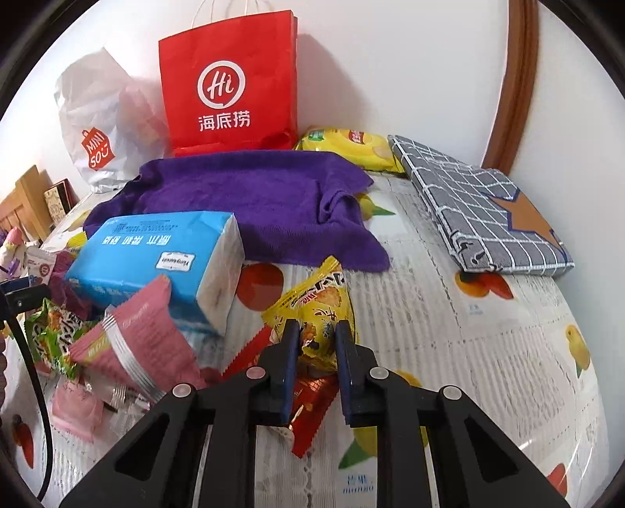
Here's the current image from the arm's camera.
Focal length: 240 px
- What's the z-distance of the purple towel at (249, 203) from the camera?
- Somewhere near 28.5 centimeters.
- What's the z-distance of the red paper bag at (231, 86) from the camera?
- Somewhere near 27.3 centimeters.
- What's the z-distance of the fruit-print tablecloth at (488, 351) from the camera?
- Somewhere near 15.4 centimeters.
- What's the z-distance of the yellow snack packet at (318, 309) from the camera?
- Somewhere near 12.1 centimeters.
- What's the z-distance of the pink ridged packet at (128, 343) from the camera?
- Somewhere near 8.6 centimeters.
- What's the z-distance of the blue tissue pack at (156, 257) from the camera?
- Somewhere near 13.5 centimeters.
